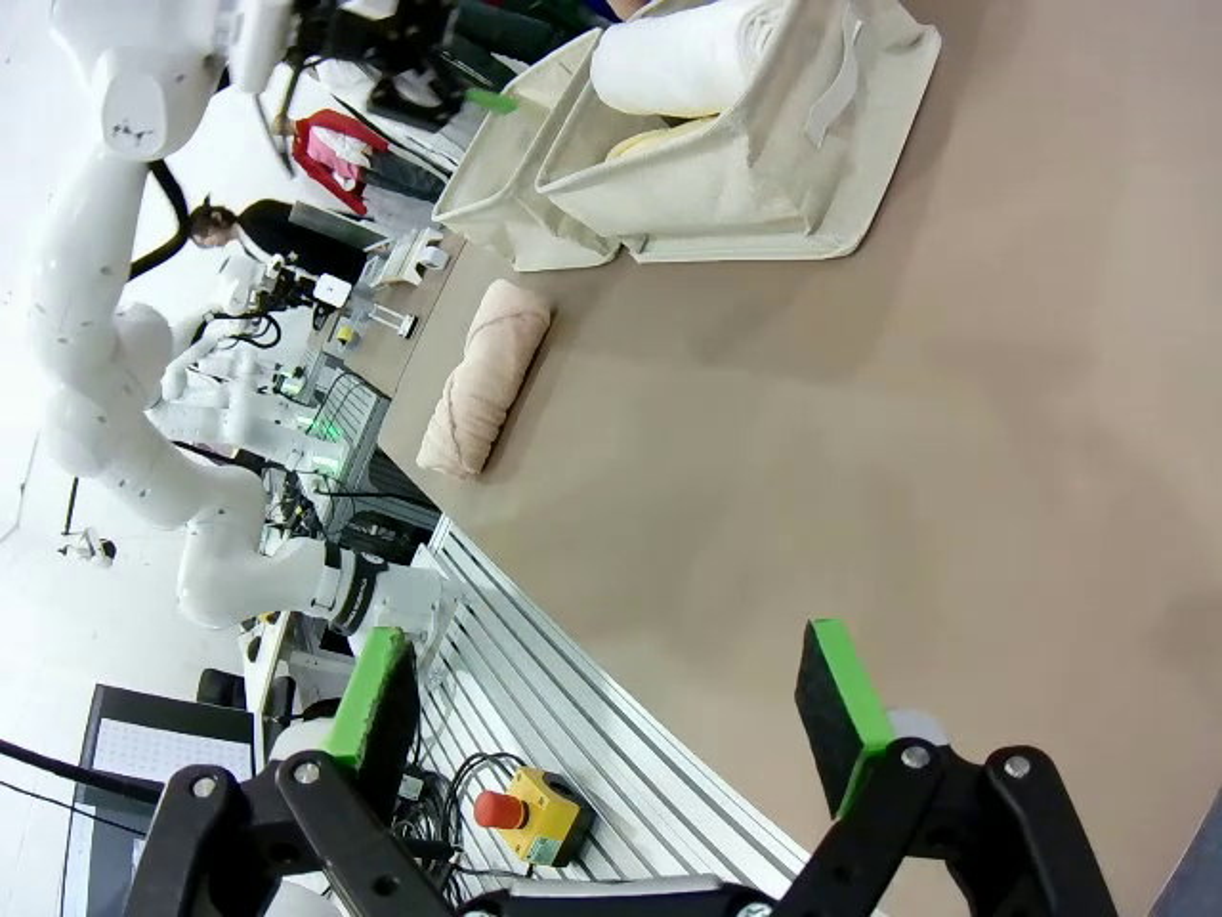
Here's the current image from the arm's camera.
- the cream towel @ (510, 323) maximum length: 21 centimeters
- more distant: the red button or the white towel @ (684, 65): the red button
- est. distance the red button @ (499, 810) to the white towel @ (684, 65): 64 centimeters
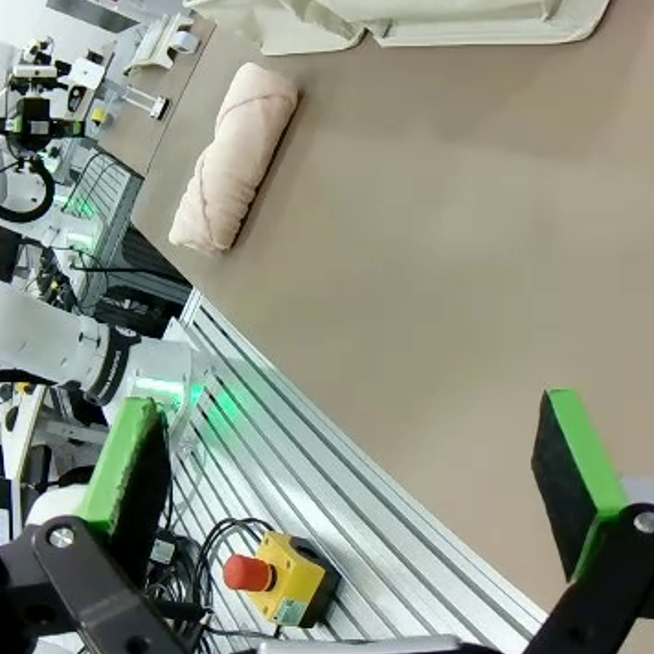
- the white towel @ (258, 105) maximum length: 21 centimeters
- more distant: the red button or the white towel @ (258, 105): the white towel
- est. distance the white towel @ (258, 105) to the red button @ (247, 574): 49 centimeters
